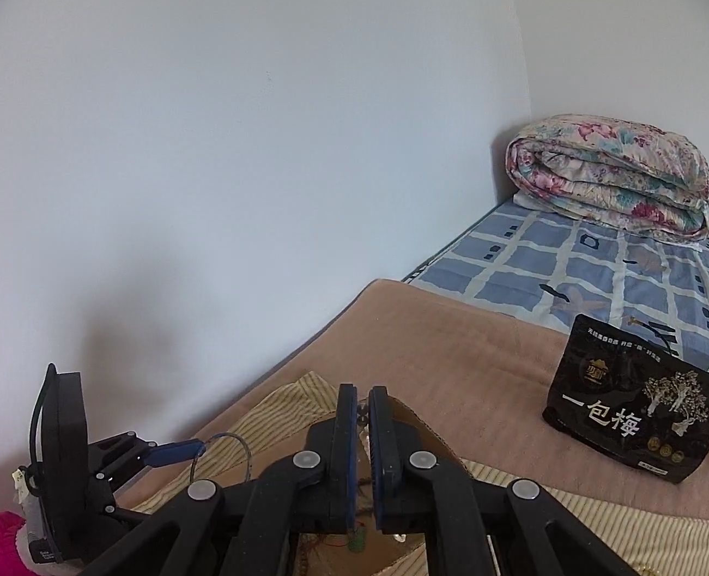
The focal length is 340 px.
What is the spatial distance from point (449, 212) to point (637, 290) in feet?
1.694

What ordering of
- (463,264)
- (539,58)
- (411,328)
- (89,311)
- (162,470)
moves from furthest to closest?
(539,58), (463,264), (411,328), (162,470), (89,311)

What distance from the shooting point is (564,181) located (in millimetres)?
848

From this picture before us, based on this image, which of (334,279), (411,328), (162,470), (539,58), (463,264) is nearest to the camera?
(162,470)

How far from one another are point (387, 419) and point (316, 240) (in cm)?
47.4

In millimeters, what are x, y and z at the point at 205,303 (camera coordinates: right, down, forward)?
(-206, 20, 433)

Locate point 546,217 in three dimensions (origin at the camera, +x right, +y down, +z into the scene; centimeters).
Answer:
(60.0, -22.7, 91.3)

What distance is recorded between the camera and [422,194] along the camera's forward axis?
73.4 centimetres

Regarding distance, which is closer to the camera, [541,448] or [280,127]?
[541,448]

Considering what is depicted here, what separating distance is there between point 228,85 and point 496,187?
0.941 m

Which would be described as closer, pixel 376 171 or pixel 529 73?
pixel 376 171

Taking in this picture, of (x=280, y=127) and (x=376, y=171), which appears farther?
(x=376, y=171)

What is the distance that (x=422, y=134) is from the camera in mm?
681

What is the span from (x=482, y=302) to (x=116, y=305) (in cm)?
60.2

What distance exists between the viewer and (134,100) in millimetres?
285

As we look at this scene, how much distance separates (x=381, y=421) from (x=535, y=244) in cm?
84.0

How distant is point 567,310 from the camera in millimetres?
534

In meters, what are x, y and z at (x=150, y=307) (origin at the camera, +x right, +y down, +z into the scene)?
(-0.262, 0.022, 0.373)

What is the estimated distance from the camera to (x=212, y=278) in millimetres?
432

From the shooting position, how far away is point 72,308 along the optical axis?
0.962 feet

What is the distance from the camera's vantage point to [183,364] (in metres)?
0.426

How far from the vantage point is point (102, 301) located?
0.323m

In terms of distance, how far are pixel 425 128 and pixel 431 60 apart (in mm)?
182
